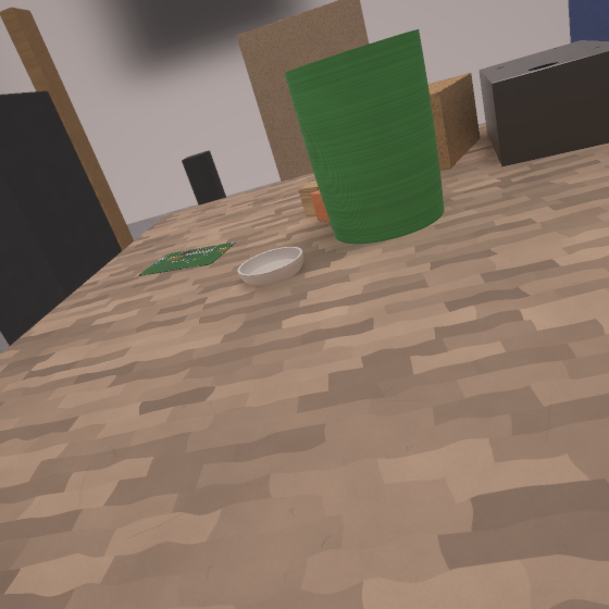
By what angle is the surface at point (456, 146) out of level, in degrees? 90
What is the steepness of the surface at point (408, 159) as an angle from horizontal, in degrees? 88
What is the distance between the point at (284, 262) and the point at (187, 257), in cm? 14.6
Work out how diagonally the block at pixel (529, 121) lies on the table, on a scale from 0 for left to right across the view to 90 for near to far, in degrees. 75
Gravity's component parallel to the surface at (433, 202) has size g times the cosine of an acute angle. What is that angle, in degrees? 4
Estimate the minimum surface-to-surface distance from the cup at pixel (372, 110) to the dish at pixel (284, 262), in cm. 3.7
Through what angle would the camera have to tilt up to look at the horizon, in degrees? 23
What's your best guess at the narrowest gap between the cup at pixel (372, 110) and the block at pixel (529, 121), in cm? 8.8
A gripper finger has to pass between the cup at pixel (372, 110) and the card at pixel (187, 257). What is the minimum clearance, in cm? 11.1
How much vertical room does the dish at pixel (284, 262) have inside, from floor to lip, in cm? 0.9
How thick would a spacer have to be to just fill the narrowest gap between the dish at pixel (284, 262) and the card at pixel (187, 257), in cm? 7.1
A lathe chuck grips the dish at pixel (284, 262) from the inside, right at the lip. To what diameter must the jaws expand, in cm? 4.7
